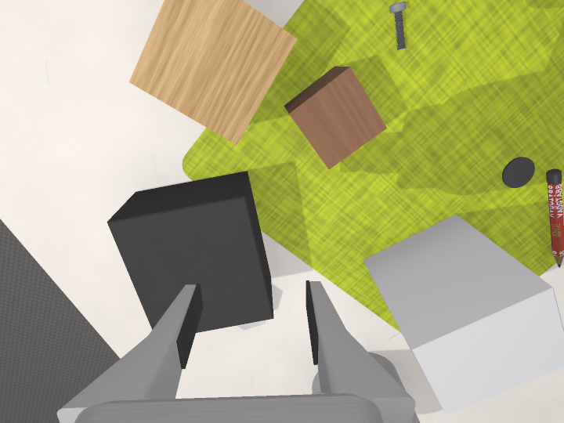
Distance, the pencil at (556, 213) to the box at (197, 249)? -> 27.1 cm.
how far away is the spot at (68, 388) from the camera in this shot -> 152.4 cm.
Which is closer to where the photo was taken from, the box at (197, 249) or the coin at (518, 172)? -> The box.
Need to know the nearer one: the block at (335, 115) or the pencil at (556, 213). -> The block.
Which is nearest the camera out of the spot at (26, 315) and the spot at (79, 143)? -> The spot at (79, 143).
